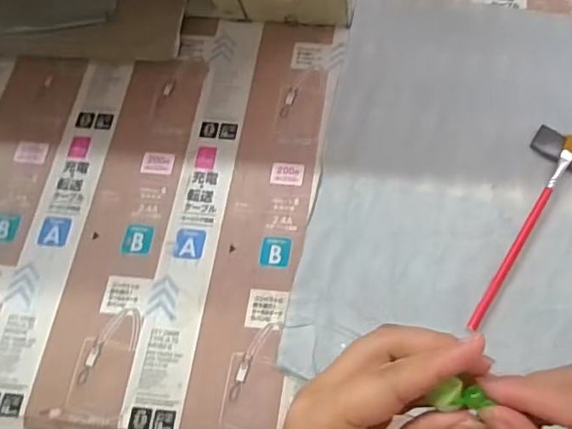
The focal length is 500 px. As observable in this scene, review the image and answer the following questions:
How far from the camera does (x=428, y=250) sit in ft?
1.09

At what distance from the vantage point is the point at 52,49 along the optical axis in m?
0.42

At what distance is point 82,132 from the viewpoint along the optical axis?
40.5 centimetres

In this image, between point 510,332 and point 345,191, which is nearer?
point 510,332

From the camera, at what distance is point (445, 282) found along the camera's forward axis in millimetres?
327

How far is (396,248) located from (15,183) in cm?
27.7

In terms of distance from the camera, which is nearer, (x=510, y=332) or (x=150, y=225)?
(x=510, y=332)

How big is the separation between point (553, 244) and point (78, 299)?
319 mm

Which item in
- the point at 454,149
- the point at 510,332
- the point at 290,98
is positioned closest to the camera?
the point at 510,332

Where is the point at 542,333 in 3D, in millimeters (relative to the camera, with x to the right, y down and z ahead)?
(163, 76, 308)

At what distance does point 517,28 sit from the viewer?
355mm

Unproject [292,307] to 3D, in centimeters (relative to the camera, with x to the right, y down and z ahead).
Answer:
(0.7, 5.9, 34.4)

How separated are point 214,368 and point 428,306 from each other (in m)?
0.14

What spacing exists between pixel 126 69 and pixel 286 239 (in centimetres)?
19.2

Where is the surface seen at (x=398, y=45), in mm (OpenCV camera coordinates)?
(88, -132, 368)

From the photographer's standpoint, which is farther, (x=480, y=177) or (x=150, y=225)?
(x=150, y=225)

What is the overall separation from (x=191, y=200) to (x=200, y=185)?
0.01 meters

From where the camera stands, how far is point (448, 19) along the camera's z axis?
0.37m

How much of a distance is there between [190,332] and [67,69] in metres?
0.23

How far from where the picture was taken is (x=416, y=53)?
1.197 feet

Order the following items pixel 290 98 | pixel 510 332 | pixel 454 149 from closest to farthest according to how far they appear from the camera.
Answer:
pixel 510 332, pixel 454 149, pixel 290 98

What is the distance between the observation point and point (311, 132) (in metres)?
0.37

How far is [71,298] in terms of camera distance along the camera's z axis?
1.229ft
